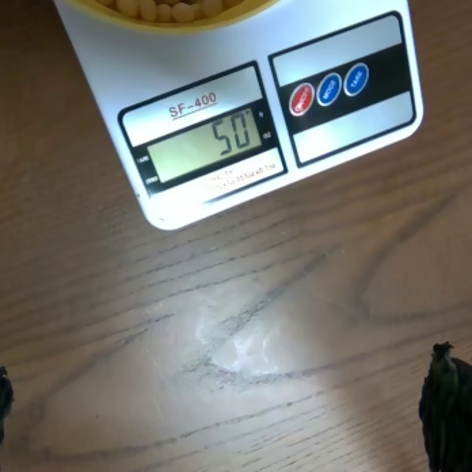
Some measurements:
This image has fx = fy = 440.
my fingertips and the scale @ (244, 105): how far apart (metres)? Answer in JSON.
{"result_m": 0.143}
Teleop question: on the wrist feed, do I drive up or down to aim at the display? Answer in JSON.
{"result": "up"}
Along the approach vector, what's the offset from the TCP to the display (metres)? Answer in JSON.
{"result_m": 0.134}
